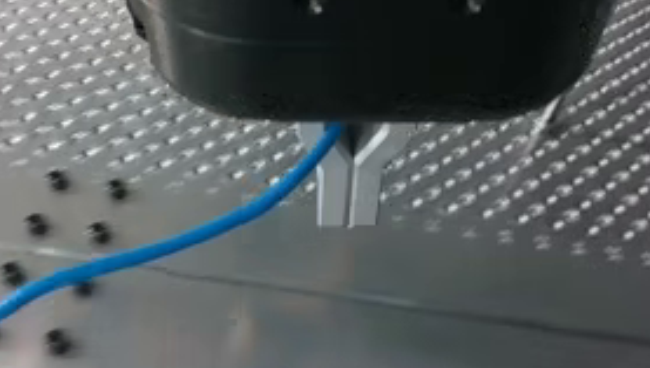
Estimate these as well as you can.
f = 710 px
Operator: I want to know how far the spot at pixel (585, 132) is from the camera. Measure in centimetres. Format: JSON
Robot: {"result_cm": 46.9}
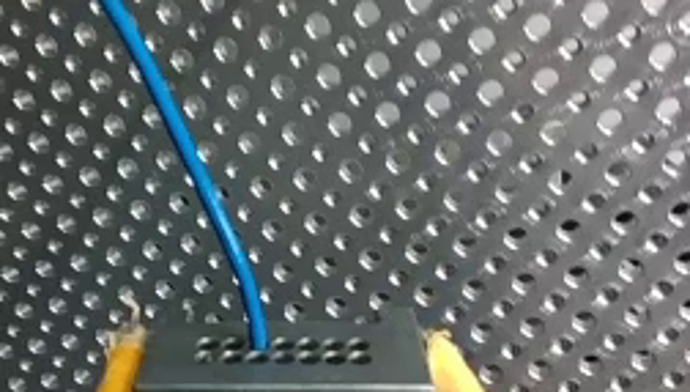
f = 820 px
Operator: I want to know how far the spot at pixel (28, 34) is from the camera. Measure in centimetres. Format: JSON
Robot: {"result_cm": 35.6}
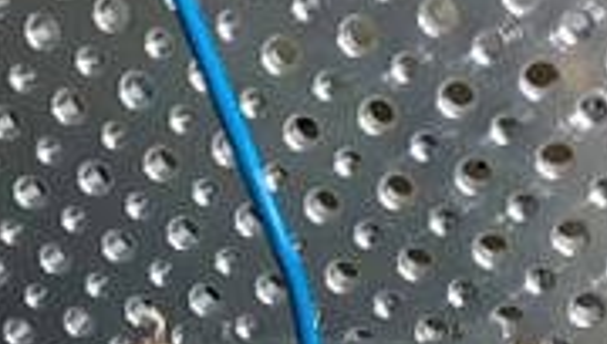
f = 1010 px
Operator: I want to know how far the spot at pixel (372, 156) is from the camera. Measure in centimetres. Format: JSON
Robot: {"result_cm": 25.5}
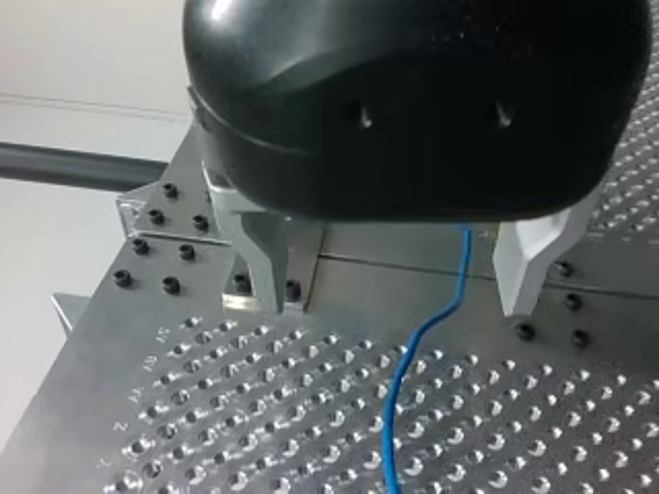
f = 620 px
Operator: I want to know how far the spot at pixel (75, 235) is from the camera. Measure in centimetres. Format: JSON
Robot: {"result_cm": 144.7}
